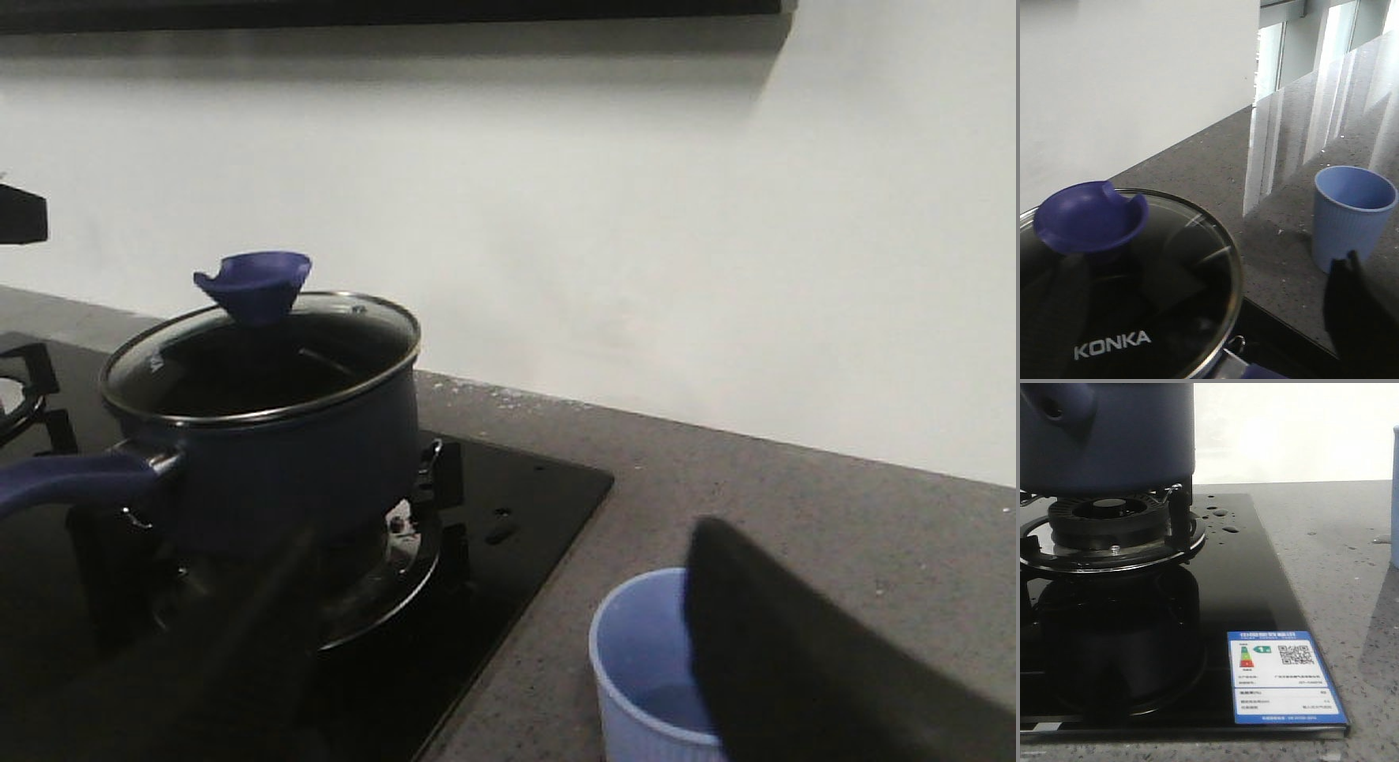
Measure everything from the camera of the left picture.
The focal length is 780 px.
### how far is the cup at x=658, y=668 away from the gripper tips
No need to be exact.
4 centimetres.

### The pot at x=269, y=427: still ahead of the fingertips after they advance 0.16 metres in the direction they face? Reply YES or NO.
YES.

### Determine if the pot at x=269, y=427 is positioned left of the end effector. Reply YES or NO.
YES.

